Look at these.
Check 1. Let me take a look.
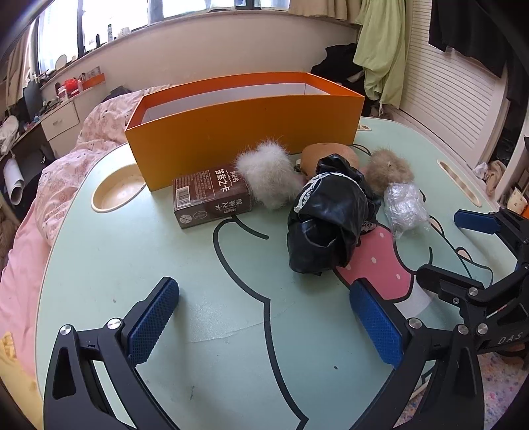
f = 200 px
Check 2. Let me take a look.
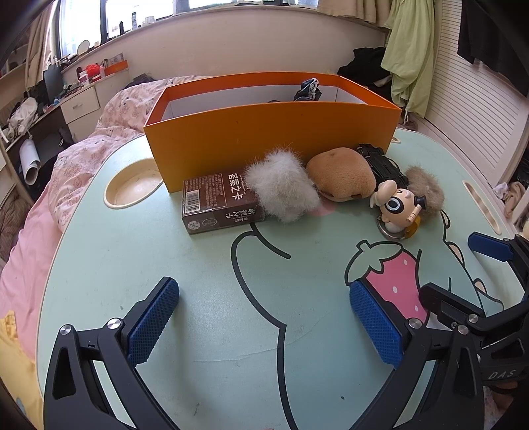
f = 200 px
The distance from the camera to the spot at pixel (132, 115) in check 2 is 65.1 cm.
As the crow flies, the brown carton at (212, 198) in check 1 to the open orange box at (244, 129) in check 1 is 7.0 cm.
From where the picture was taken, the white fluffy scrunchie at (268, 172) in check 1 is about 12.6 cm away.
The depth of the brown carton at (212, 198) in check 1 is 13.4 cm.
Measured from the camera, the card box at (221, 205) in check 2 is 12.8 cm away.
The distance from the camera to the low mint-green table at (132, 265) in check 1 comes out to 12.1 cm.
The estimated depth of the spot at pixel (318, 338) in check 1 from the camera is 9.4 cm.
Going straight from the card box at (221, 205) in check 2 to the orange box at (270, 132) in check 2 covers 6.9 cm.
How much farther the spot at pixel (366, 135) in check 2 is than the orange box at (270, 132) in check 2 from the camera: 2.5 cm.
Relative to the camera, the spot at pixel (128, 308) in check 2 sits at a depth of 10.1 cm.
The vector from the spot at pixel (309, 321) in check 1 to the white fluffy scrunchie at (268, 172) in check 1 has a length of 9.3 cm.
